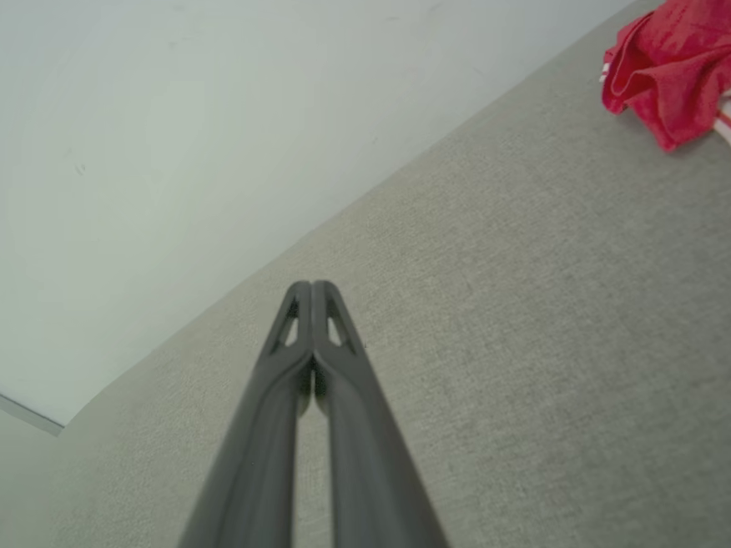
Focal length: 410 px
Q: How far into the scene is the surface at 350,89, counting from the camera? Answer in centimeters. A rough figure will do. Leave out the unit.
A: 58
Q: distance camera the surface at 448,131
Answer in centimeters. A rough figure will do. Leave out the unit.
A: 62
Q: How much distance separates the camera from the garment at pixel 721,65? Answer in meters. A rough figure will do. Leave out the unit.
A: 0.22
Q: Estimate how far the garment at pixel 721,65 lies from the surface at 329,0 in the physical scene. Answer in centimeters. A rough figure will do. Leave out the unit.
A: 44
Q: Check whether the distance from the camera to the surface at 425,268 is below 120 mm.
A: No.
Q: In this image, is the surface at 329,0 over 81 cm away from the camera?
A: No.
